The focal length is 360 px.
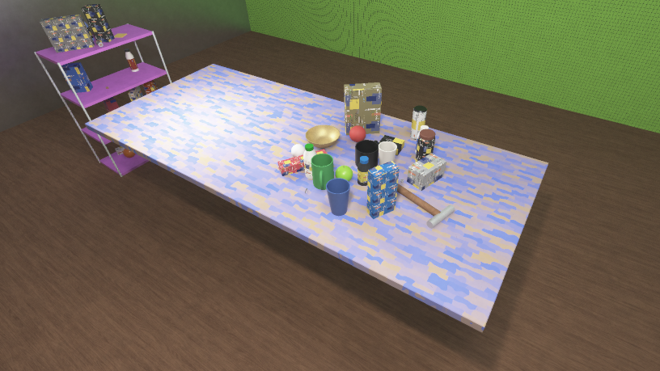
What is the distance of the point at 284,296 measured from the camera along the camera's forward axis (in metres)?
1.787

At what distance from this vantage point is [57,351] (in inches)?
64.43

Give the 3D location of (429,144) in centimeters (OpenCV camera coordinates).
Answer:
(35.5, -14.8, 129.6)

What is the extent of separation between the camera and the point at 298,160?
137.3cm

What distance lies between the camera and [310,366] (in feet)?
5.002

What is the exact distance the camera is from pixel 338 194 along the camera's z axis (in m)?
1.118

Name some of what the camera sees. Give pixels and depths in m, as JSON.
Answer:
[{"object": "bottle", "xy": [363, 170], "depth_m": 1.258}, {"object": "cup", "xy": [338, 199], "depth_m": 1.135}, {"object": "mug", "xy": [367, 148], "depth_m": 1.410}]

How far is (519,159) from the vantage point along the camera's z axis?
137.7 centimetres

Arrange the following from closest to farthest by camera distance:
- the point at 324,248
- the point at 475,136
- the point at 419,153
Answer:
the point at 324,248
the point at 419,153
the point at 475,136

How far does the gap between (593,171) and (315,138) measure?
1998 millimetres

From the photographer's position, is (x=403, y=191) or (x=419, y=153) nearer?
(x=403, y=191)

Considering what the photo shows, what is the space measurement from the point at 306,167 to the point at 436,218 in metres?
0.486

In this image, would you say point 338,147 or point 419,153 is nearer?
point 419,153

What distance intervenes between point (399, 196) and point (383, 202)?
0.128m

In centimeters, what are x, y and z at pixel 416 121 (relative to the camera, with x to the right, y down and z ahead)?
(34.4, -25.5, 145.0)

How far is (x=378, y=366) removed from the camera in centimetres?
150.9

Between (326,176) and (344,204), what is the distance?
5.77 inches

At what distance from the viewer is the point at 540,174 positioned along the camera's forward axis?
130.8 centimetres
